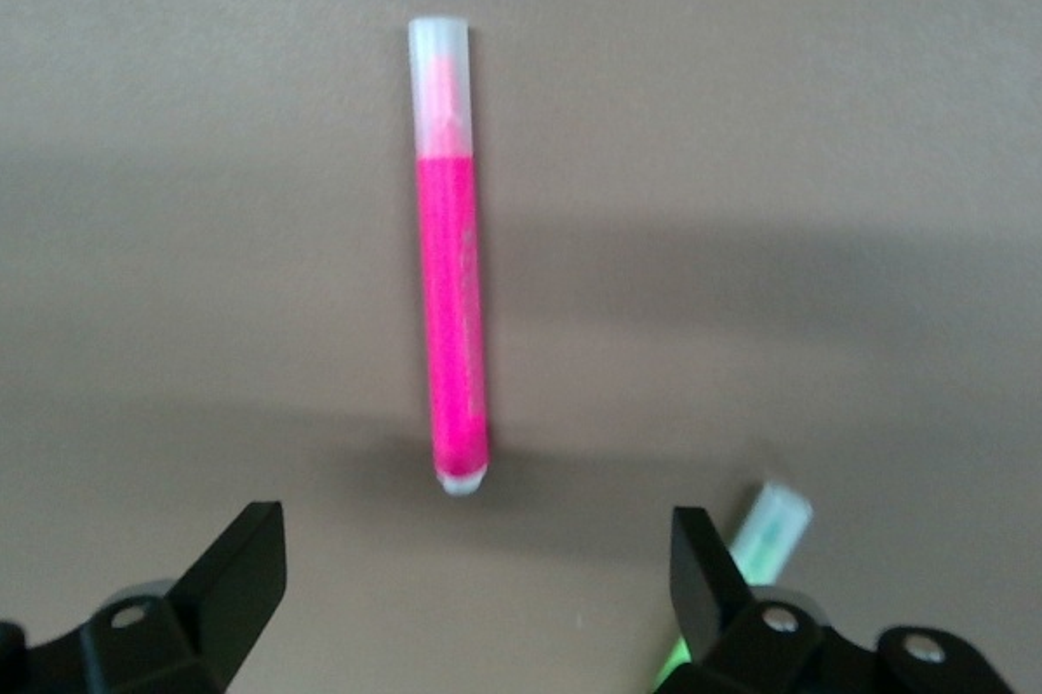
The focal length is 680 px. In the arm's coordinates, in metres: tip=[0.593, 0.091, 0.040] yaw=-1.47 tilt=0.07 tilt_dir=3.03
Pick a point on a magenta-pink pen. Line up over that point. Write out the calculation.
Magenta-pink pen: at (439, 40)
Going straight down, the gripper lands at: (493, 457)
Error right in the image ≈ -0.011 m
Error up in the image ≈ 0.118 m
Image right, in the arm's axes = (cos(yaw), sin(yaw)) = (cos(-1.47), sin(-1.47)) = (0.101, -0.995)
Image up, in the arm's axes = (-sin(yaw), cos(yaw)) = (0.995, 0.101)
Move = error right × image right + error up × image up = -0.011 × (0.101, -0.995) + 0.118 × (0.995, 0.101) = (0.116, 0.023) m
New position = tip + move = (0.593, 0.091) + (0.116, 0.023) = (0.709, 0.114) m
Length of the move = √(0.116² + 0.023²) = 0.118 m
Lined up before the move (within 0.02 m)? 0.118 ≥ 0.02, so no
